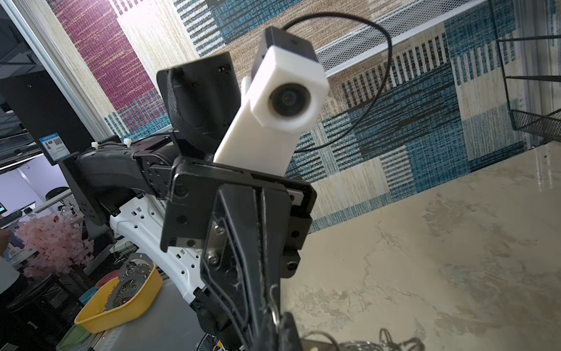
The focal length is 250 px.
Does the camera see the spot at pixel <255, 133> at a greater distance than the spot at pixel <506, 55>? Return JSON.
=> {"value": false}
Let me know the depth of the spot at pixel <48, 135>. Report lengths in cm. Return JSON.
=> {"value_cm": 70.5}
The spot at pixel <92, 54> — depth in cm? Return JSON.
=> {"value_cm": 61.8}
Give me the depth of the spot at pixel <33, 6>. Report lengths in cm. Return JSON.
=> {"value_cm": 58.6}
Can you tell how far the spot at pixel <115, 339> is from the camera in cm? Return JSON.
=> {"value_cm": 67.5}
